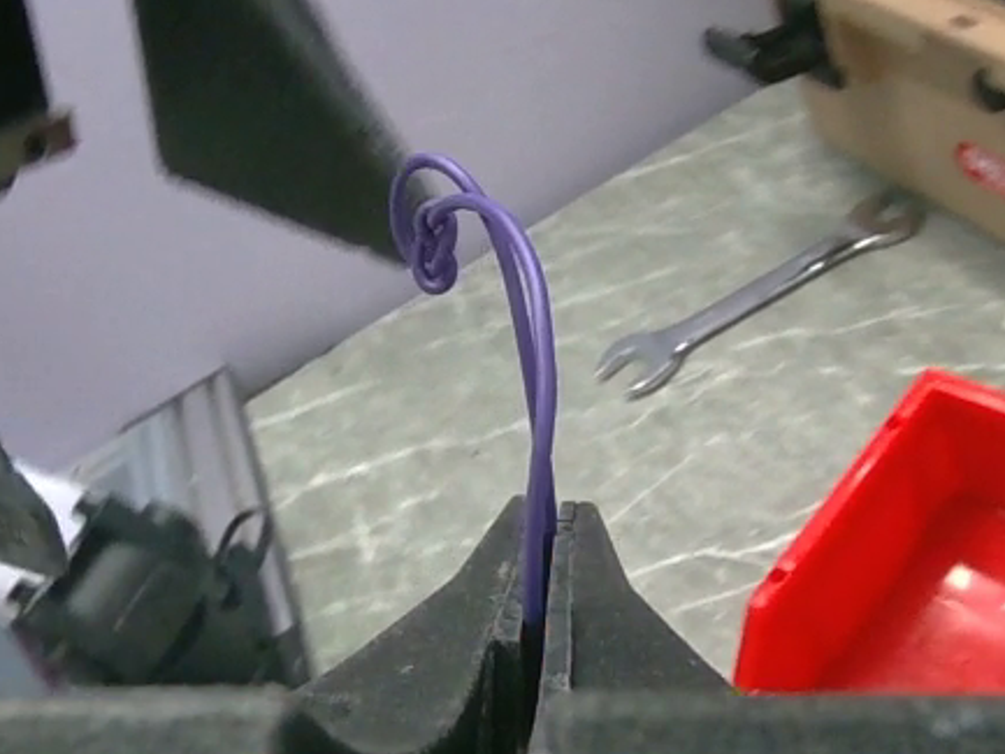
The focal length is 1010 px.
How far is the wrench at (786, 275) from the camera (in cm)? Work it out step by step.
Physical size ≈ 20.7 cm
Edge pixels: (640, 363), (917, 197)
Apparent size = √((917 − 640)² + (363 − 197)²) = 323 px
Distance = focal length × physical size ÷ apparent size = 1010 × 20.7 ÷ 323 = 64.7 cm
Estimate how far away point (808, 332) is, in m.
0.606
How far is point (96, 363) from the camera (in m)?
0.747
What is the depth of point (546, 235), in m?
0.765
